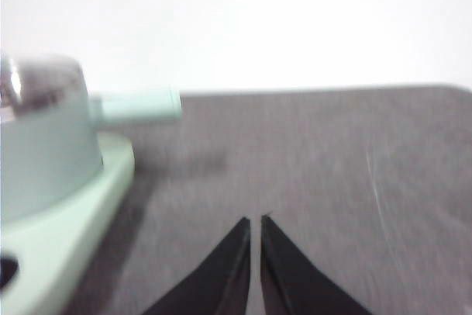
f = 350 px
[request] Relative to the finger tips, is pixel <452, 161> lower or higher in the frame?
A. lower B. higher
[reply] B
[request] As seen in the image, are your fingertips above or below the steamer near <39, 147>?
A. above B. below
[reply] B
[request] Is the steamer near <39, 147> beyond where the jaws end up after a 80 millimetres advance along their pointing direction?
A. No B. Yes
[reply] B
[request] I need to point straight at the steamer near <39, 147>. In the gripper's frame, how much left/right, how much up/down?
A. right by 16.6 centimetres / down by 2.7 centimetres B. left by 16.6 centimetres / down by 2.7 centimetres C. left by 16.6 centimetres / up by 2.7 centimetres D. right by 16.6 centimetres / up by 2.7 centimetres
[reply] B
